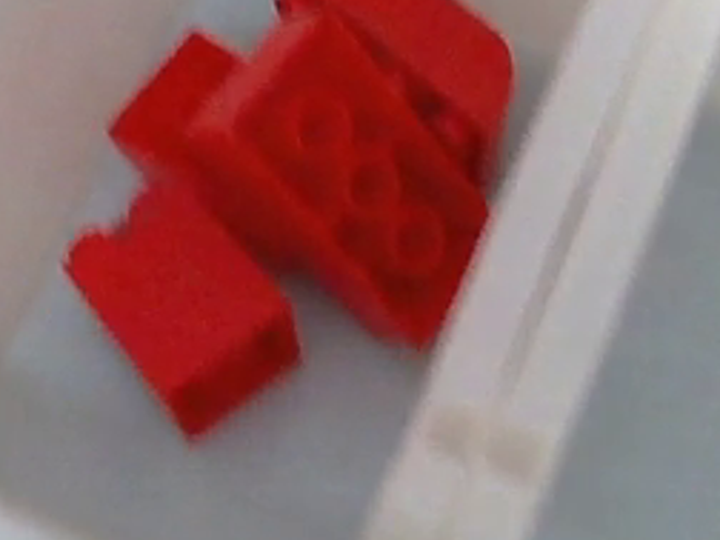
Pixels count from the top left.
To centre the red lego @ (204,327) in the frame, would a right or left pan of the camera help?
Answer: Left
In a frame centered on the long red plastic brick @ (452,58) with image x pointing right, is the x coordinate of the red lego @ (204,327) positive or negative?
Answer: Negative
